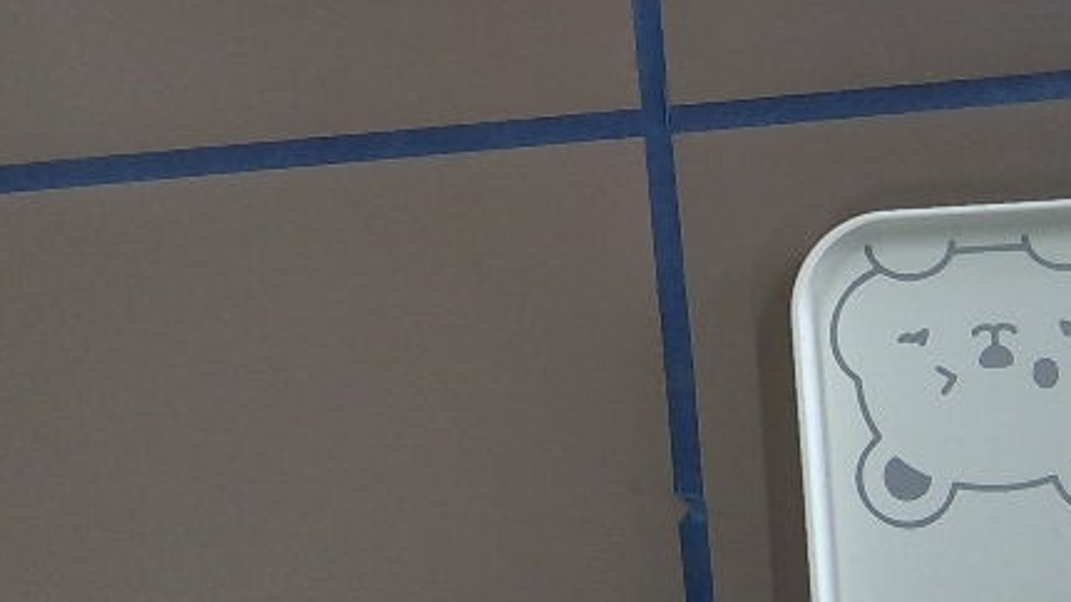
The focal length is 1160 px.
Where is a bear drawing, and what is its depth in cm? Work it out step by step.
Pixel: (990, 359)
Endpoints: (987, 247), (1003, 487)
Size in pixels = sqrt((1003 - 987)^2 + (487 - 247)^2) = 241 px
Actual size: about 8.4 cm
Depth = focal length * actual size / size in pixels = 1160 * 8.4 / 241 = 40.4 cm
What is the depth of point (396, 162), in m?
0.408
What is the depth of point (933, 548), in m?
0.401
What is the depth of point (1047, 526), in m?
0.401
